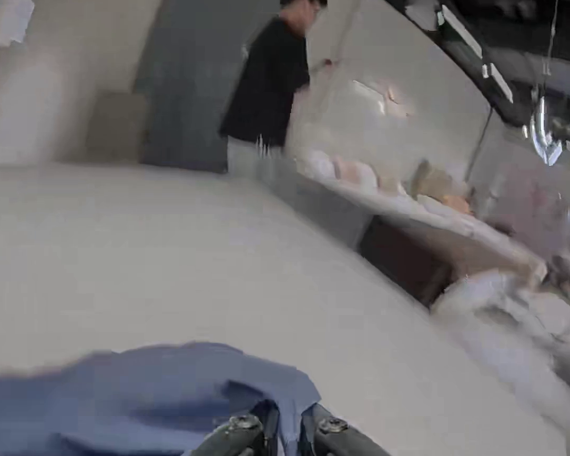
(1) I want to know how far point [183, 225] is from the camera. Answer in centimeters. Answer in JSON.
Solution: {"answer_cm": 68.0}
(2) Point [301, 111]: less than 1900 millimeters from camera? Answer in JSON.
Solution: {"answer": false}
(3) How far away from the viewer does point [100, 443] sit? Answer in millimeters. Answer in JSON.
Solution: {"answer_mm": 161}
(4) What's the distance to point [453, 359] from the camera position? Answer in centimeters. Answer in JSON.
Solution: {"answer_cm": 46.5}
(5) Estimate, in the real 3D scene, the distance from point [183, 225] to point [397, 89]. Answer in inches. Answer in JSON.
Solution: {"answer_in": 146.0}
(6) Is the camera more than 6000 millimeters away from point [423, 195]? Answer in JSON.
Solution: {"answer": false}
